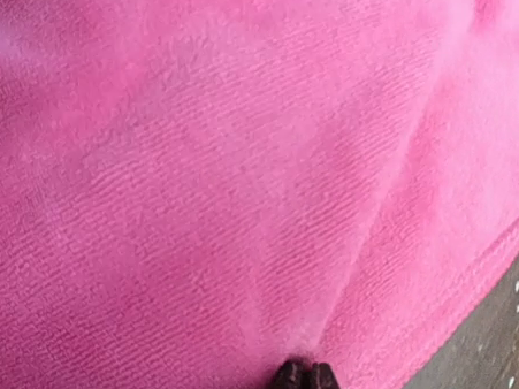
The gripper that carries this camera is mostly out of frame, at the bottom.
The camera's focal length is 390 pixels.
Viewed through the wrist-mounted camera, the pink towel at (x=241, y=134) is displaced vertically from the gripper's boresight by 6 cm up.
Ignoring sideways offset, the pink towel is ahead of the fingertips along the gripper's pointing direction by 3 cm.
Relative to my fingers, the pink towel is on my left.
